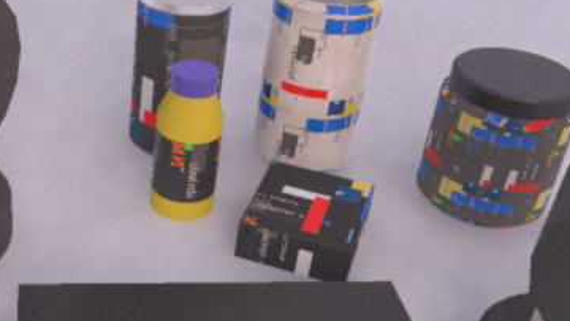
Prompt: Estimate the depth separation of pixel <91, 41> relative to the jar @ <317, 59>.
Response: Pixel <91, 41> is 0.201m farther back.

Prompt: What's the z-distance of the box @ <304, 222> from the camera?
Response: Roughly 0.581m.

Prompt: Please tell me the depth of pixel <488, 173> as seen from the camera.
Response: Maybe 0.632m.

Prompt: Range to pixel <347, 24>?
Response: That's 0.622m.

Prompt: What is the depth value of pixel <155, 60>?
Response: Estimated at 0.631m.

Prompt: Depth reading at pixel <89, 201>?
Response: Roughly 0.613m.

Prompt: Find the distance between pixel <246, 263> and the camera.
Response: I'd estimate 0.582m.

